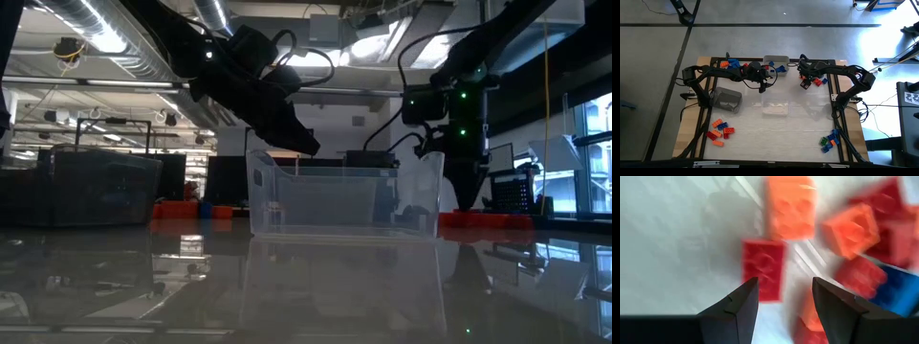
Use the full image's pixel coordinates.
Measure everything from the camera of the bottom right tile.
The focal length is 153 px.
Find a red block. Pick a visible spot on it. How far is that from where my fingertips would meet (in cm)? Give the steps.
Where the fingertips would meet: pixel (784, 285), depth ≈ 10.9 cm
Red block: pixel (763, 269), depth ≈ 11.2 cm
Forward = object depth - fingertip depth = 11.2 - 10.9 = 0.3 cm
Right of the fingertips ≈ -1.5 cm
Down from the fingertips ≈ -1.1 cm
Distance = sqrt(forward^2 + right^2 + down^2) = sqrt(0.3^2 + (-1.5)^2 + (-1.1)^2) = 1.9 cm
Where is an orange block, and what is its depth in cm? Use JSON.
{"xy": [790, 208], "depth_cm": 10.9}
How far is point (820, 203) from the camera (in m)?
0.14
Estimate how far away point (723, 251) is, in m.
0.13
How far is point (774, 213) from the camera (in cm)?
10.7
